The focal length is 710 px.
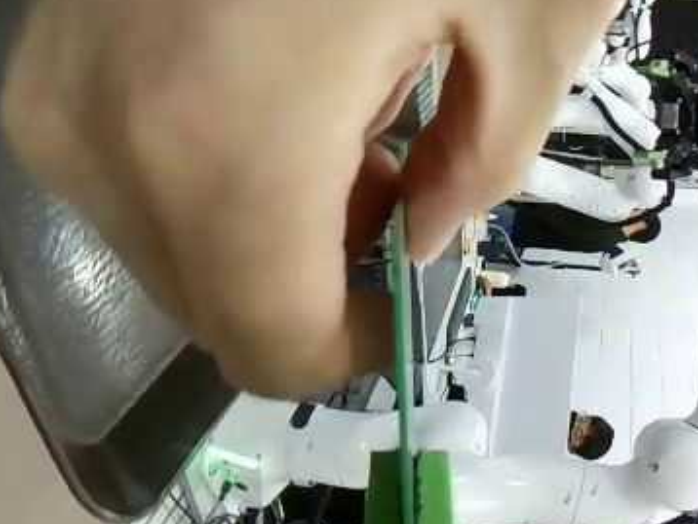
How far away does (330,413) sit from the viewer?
983mm

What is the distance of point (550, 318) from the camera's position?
2.219m

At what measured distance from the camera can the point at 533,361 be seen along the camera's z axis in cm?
211.9

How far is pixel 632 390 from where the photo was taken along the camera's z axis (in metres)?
3.160

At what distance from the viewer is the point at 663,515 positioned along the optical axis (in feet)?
2.611

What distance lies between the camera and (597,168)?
5.568ft

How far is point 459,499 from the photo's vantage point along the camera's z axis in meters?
0.846

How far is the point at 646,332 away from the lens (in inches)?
135.55

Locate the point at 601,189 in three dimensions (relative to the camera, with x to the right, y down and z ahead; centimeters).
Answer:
(64.2, -18.7, 171.5)

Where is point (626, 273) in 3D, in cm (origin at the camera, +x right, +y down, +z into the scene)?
(159.5, 6.4, 384.3)

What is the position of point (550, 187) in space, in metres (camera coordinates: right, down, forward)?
(0.504, -0.188, 1.714)

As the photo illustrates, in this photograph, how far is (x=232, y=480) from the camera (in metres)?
0.978
